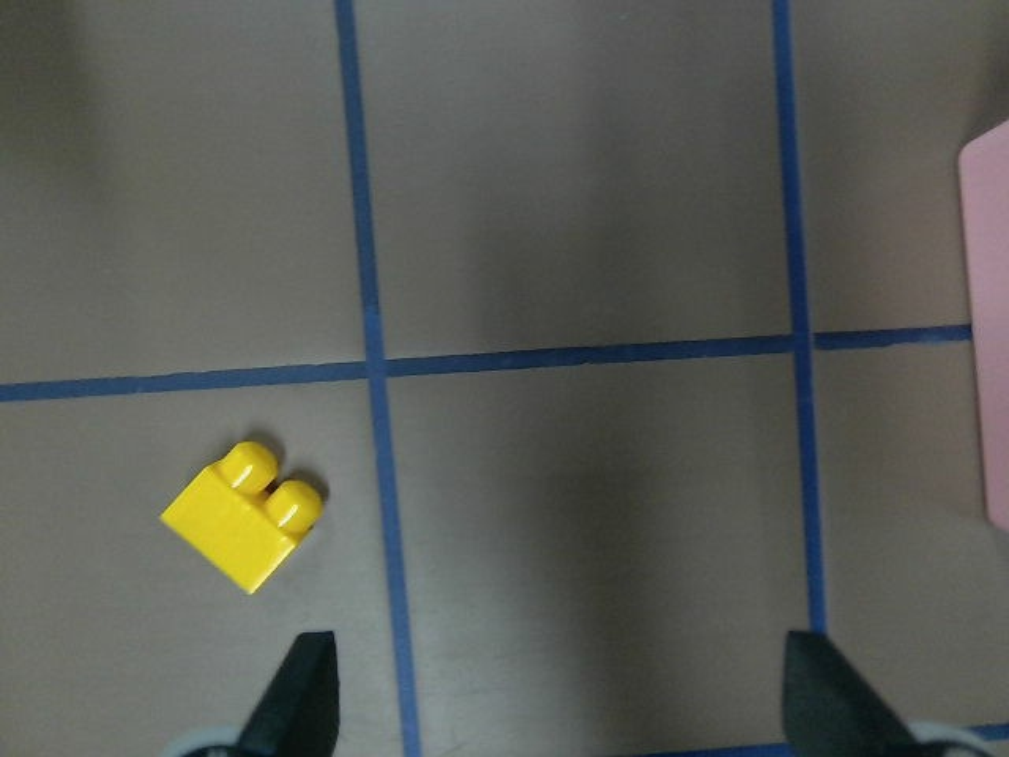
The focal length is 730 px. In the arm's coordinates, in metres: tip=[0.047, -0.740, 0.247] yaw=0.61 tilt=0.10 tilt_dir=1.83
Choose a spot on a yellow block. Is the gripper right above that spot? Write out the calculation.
Yellow block: at (243, 527)
Spot straight below the gripper: (519, 476)
Gap right in the image ≈ -0.145 m
Gap up in the image ≈ -0.019 m
Image right, in the arm's axes = (cos(yaw), sin(yaw)) = (cos(0.61), sin(0.61)) = (0.820, 0.573)
Image up, in the arm's axes = (-sin(yaw), cos(yaw)) = (-0.573, 0.820)
Move = gap right × image right + gap up × image up = -0.145 × (0.820, 0.573) + (-0.019) × (-0.573, 0.820) = (-0.108, -0.099) m
New position = tip + move = (0.047, -0.740) + (-0.108, -0.099) = (-0.061, -0.839) m
Distance to move = √((-0.108)² + (-0.099)²) = 0.147 m
Lined up (within 0.02 m)? 0.147 ≥ 0.02, so no
